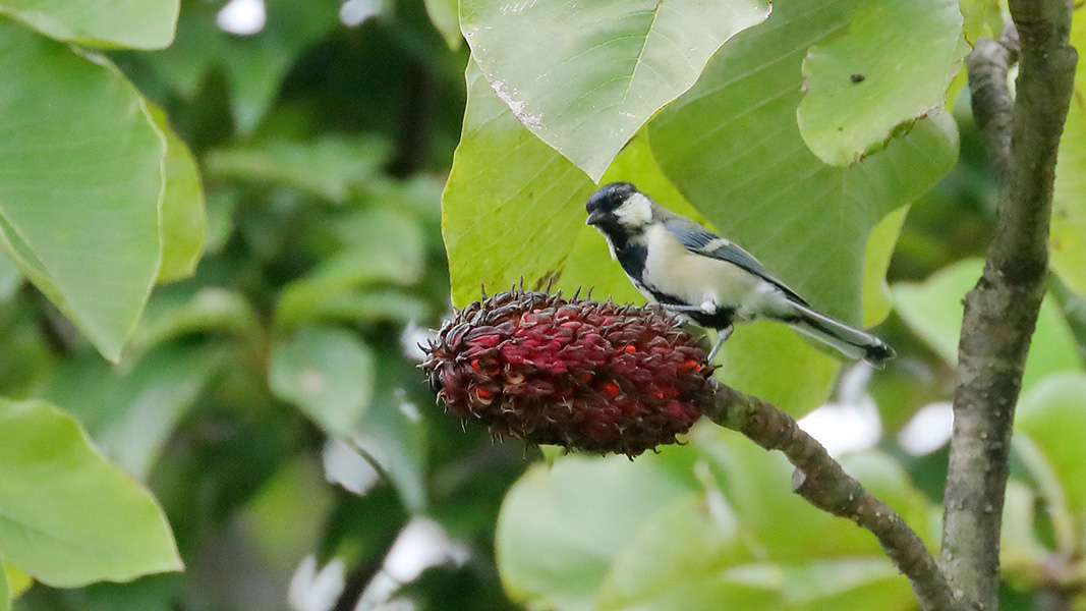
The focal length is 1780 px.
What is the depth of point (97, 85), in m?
0.723
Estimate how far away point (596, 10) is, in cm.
66.4
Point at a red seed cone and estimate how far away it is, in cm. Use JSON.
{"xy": [570, 372], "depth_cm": 65.9}
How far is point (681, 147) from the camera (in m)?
0.735
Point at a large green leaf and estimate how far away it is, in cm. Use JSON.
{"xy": [569, 253], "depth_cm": 75.9}
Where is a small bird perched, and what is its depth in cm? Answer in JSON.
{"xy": [709, 274], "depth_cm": 82.0}
